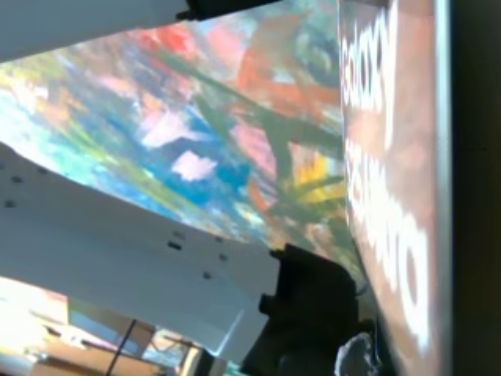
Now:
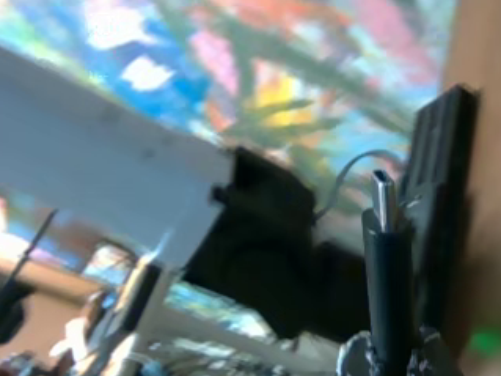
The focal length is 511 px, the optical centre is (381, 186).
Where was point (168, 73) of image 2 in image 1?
[213, 163]
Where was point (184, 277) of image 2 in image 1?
[246, 365]
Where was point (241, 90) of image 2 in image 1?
[279, 172]
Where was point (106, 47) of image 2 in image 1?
[156, 146]
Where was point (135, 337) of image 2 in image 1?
out of view
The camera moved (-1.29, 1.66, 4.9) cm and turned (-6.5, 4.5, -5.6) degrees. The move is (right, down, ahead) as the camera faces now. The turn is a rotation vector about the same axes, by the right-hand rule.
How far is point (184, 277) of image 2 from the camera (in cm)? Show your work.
Match in image 1: (246, 365)
Lens distortion: small
Corrected for the turn = (246, 365) rotated by (6.5, -4.5, 5.6) degrees = (193, 290)
Shift in y = 290 − 277 = 13 px
Pixels from centre = 290 − 186 = 104 px
Depth = (focal length × move down − pixels from centre × move ahead) / shift = (511 × 1.66 − 104 × 4.9) / 13 = (848.26 − 509.6) / 13 = 338.66 / 13 = 26.1 cm
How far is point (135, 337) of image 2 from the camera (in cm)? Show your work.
Match in image 1: out of view, so can't triangulate
Depth ≈ 126.3 cm
